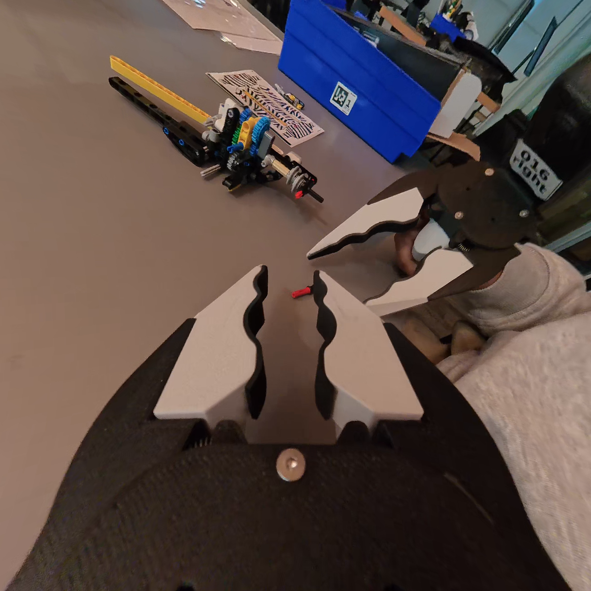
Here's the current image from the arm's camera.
distance the surface at (553, 75) to the surface at (198, 389) (millimeters)	6585
the surface at (198, 389) z-depth (millimeters)	69
the surface at (26, 17) z-depth (millimeters)	232
